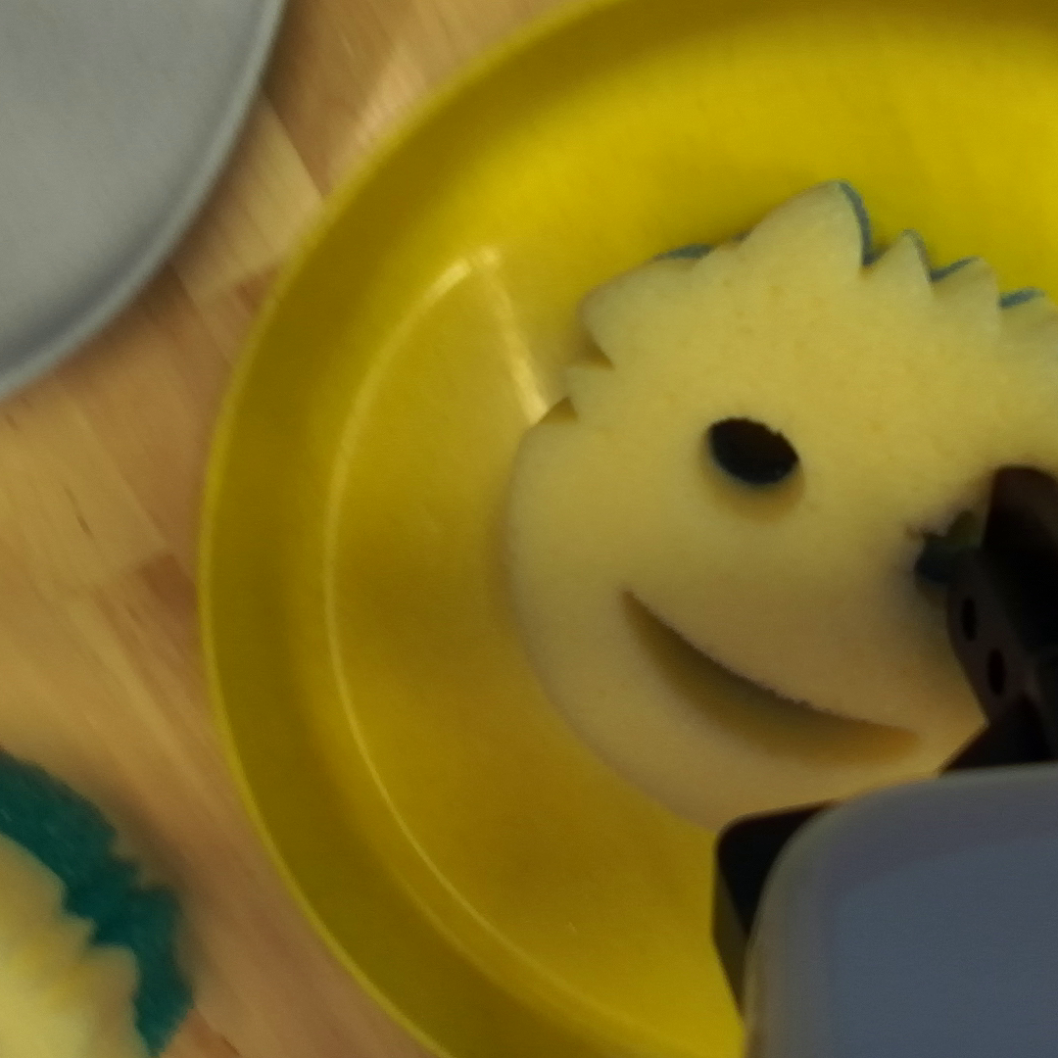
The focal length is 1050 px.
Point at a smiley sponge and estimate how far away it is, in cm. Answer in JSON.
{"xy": [810, 398], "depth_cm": 15.5}
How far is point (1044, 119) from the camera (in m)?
0.171
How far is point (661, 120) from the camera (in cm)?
17.8
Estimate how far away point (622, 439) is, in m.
0.166
